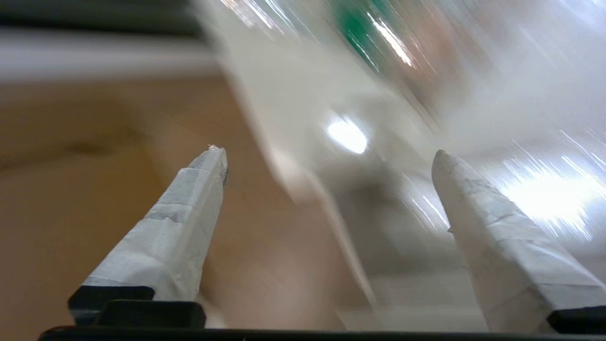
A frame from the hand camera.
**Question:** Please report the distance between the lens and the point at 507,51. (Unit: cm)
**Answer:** Around 28.3 cm

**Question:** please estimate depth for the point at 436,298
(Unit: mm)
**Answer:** Around 522 mm

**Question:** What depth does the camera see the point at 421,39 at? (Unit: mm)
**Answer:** Around 315 mm

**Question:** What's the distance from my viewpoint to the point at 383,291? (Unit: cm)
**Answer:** Around 56.0 cm

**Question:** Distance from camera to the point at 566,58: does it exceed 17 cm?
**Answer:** Yes

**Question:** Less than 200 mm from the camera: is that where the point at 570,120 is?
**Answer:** No

